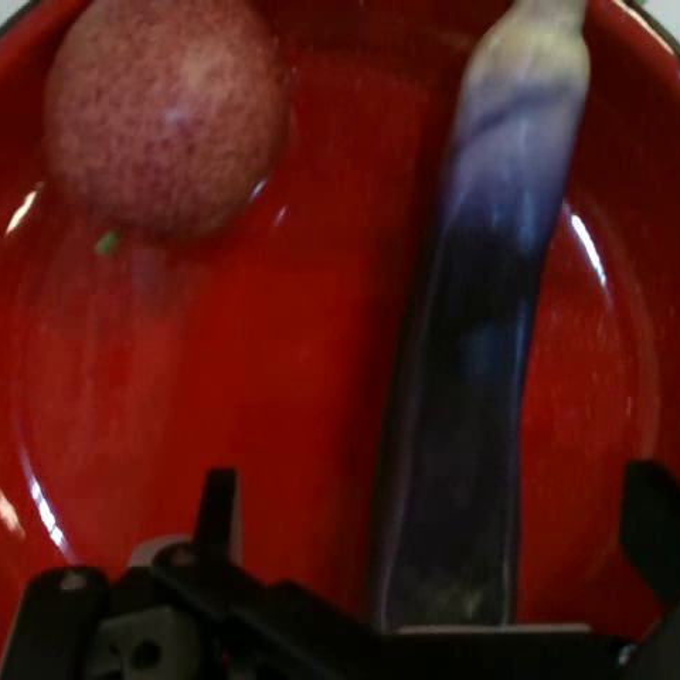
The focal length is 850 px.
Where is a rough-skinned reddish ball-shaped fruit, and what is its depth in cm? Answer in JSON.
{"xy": [165, 98], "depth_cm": 19.7}
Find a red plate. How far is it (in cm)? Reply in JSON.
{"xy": [55, 388], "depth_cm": 26.1}
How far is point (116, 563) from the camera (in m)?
0.26
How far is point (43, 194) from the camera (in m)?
0.26
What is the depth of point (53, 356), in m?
0.26
